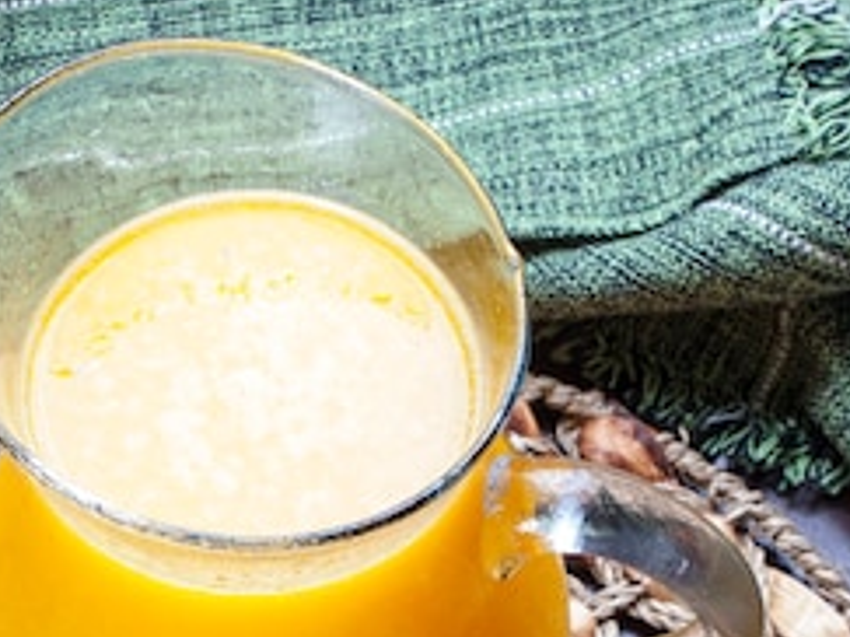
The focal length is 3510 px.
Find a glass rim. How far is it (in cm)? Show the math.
Pixel: (274, 537)
Edges: (218, 40), (323, 544)
Apparent size = sqrt((323 - 218)**2 + (544 - 40)**2) = 515 px
True size ~ 10.0 cm
Depth = focal length * true size / apparent size = 3510 * 10.0 / 515 = 68.2 cm
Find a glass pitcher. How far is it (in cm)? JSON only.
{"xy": [271, 491], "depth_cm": 68.9}
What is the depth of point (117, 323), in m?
0.71
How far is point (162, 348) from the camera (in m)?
0.71
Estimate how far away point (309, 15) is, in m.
0.94
